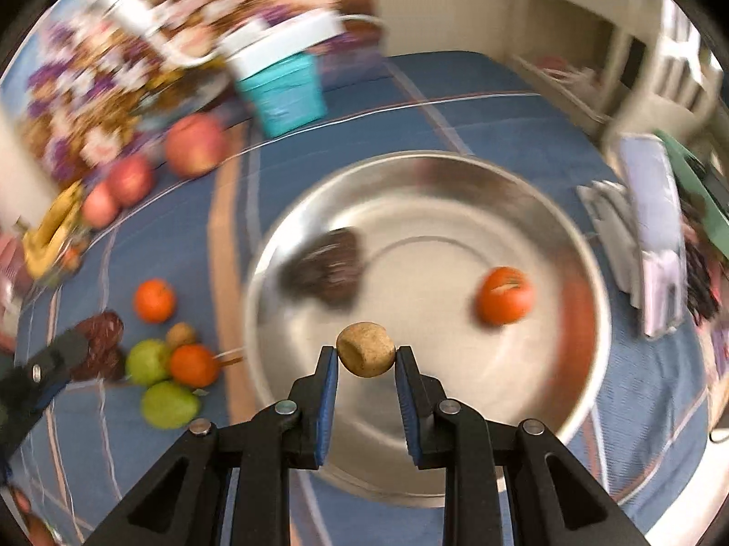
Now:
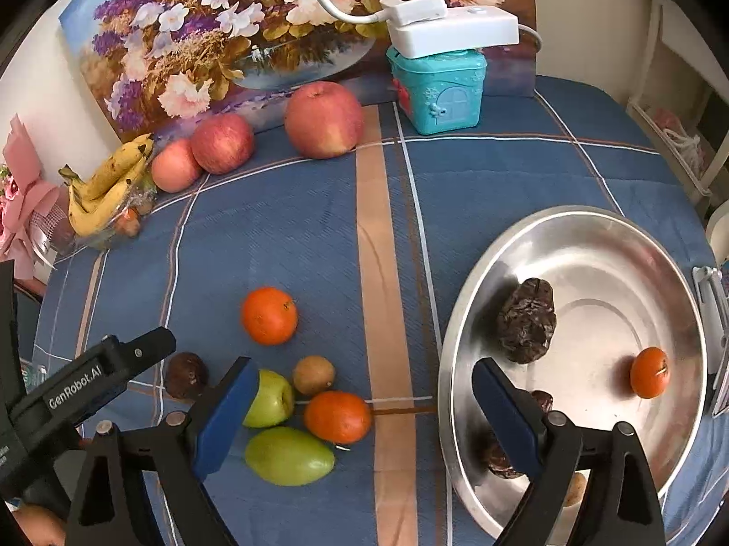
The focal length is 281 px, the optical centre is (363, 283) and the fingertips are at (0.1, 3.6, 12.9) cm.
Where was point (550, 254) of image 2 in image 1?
[361, 205]
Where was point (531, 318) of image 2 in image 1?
[323, 260]
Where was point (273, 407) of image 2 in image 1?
[151, 364]
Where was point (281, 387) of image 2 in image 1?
[157, 349]
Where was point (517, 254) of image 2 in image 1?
[316, 212]
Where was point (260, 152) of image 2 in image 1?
[160, 182]
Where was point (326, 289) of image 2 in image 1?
[191, 274]
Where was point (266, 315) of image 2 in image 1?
[146, 300]
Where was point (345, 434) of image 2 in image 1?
[191, 377]
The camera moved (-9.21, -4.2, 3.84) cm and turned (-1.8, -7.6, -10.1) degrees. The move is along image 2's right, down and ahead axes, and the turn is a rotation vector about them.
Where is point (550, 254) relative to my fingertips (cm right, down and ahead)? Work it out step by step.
Match in image 1: (361, 205)
Lens distortion: too large to triangulate
Depth: about 16.2 cm
Right of the camera: about 12.9 cm
Down from the camera: about -2.0 cm
Offset = (right, down, depth) - fingertips = (12.9, -2.0, 16.2) - (0.1, 3.6, 12.9) = (12.8, -5.6, 3.3) cm
Between the fingers? no
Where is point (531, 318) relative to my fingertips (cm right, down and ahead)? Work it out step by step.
Match in image 1: (323, 260)
Lens distortion: too large to triangulate
Depth: about 13.1 cm
Right of the camera: about 9.1 cm
Down from the camera: about 1.9 cm
Offset = (right, down, depth) - fingertips = (9.1, 1.9, 13.1) - (0.1, 3.6, 12.9) = (9.0, -1.7, 0.2) cm
Between the fingers? no
